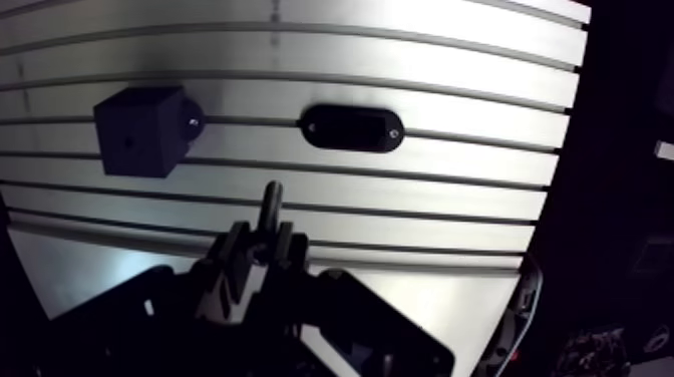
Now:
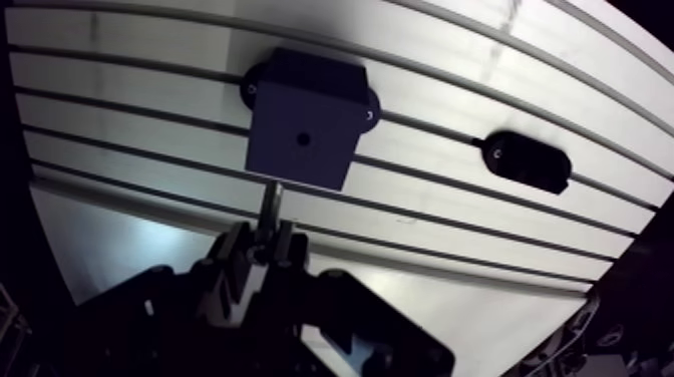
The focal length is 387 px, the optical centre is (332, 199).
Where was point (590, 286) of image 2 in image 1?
[520, 259]
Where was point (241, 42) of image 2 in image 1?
[107, 91]
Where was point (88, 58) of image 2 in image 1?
[28, 123]
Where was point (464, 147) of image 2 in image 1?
[287, 131]
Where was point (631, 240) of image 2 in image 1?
[543, 194]
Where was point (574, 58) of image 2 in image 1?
[353, 19]
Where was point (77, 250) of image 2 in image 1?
[49, 281]
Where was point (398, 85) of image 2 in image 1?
[213, 93]
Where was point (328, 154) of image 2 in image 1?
[147, 150]
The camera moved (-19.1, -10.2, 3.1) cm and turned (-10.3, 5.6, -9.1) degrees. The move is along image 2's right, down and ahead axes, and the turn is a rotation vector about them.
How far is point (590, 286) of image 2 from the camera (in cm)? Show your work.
Same point in image 1: (520, 259)
Lens distortion: too large to triangulate
Depth by eye ≈ 47.4 cm
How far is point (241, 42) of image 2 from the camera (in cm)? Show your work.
Same point in image 1: (107, 91)
Lens distortion: too large to triangulate
Depth by eye ≈ 28.5 cm
